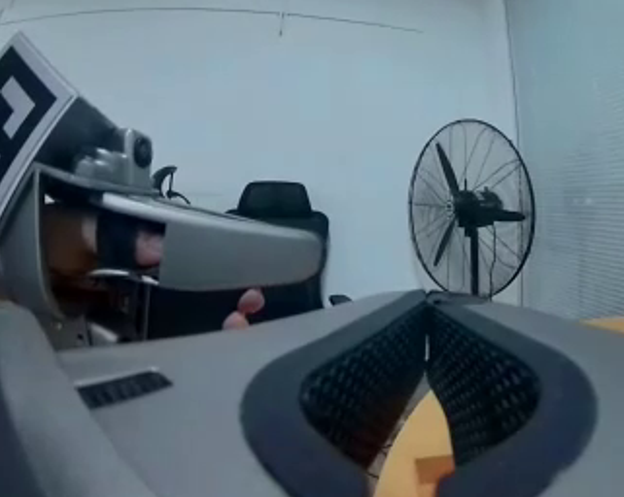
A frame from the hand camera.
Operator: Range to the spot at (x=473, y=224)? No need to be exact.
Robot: roughly 1.11 m
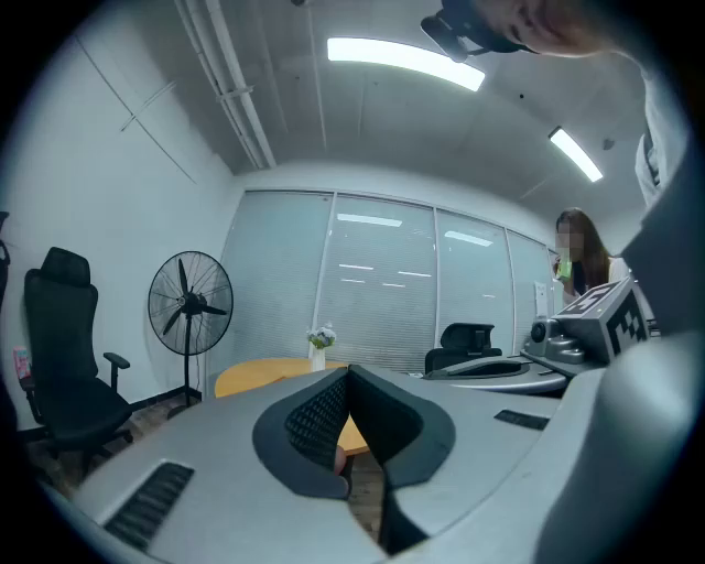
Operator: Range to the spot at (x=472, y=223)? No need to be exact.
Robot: roughly 1.68 m
